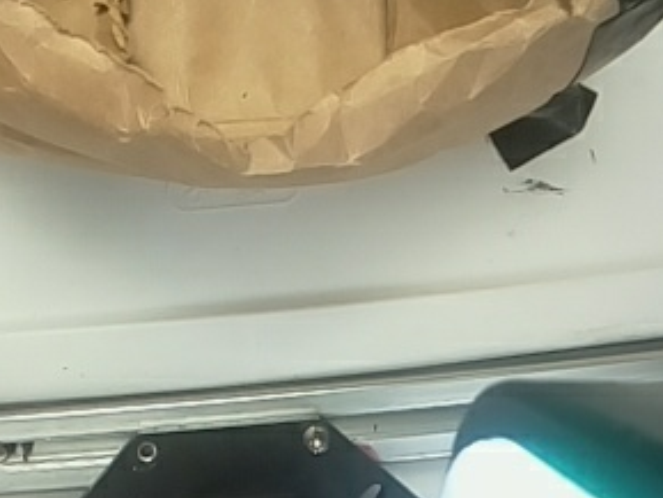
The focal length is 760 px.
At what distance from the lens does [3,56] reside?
0.150 meters

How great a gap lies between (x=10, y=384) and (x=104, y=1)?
0.495ft

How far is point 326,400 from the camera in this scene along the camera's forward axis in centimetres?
29.3

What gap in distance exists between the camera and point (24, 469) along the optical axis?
0.272 m

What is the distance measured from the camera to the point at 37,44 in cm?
15.1

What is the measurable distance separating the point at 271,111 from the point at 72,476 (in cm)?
15.8

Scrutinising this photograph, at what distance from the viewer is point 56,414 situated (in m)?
0.275

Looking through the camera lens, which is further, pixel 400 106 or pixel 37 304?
pixel 37 304

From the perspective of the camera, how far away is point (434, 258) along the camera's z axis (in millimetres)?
305

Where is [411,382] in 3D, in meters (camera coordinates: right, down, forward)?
(0.030, 0.049, 0.299)

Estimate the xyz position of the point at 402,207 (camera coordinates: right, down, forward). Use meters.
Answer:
(0.027, -0.016, 0.302)

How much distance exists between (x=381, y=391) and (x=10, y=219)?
15.4cm

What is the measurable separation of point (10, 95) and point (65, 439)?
0.537 feet

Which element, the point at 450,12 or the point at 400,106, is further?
the point at 450,12

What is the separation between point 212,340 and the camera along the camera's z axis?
0.287 m

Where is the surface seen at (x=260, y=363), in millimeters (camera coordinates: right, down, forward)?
(-26, 43, 290)

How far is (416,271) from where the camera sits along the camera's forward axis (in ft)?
0.995

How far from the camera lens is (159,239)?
0.283 metres

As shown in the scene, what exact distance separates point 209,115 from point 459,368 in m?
0.134

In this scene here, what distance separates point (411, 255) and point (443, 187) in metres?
0.029
